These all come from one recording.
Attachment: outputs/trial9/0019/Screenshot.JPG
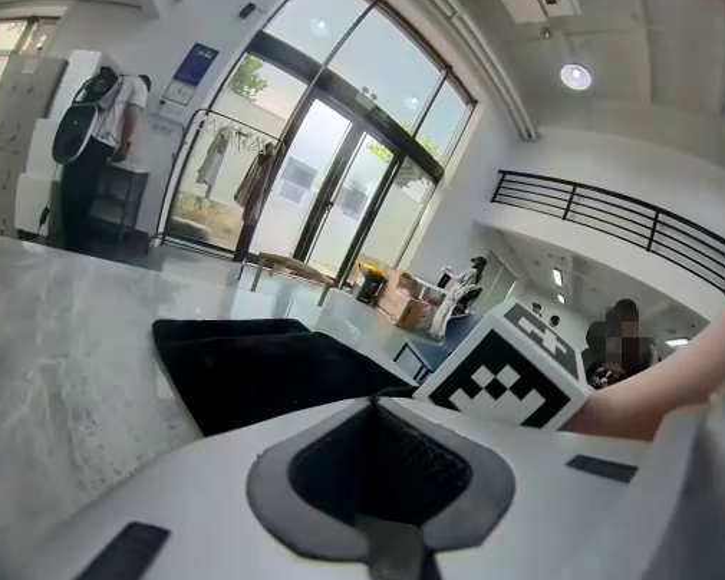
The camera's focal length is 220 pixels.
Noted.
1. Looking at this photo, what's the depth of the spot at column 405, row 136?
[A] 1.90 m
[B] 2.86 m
B
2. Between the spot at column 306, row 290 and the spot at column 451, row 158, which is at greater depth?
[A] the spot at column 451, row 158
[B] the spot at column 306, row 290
A
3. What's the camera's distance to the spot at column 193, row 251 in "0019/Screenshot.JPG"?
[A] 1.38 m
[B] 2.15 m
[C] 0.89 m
B
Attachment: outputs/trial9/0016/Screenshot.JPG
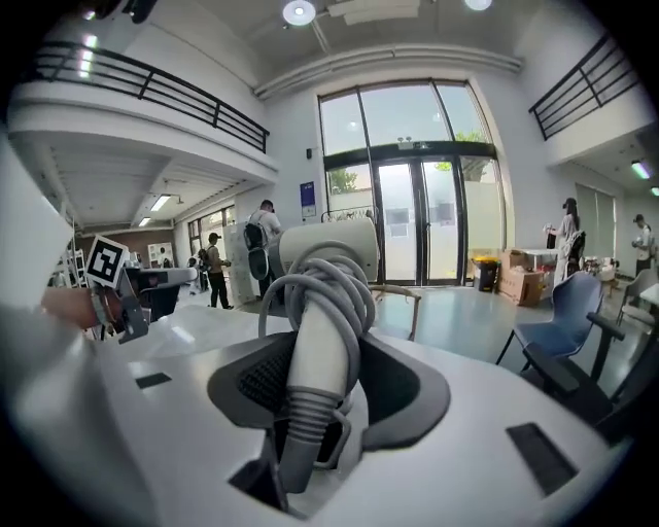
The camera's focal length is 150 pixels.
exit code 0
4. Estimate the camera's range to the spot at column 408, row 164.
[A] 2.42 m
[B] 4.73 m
A
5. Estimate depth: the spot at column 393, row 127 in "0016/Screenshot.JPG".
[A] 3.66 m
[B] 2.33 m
B
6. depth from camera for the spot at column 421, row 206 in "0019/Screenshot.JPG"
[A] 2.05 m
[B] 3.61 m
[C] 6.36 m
B
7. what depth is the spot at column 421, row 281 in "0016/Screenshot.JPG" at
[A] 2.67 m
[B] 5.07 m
A
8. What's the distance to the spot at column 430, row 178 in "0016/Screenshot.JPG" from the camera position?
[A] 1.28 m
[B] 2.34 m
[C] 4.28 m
B
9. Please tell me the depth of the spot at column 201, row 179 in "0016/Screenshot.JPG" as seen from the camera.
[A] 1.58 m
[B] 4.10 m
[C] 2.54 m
C
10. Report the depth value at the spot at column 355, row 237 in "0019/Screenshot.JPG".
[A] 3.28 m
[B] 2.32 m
A
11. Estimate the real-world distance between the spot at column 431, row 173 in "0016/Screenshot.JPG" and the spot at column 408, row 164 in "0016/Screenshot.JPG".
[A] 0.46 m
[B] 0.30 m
A
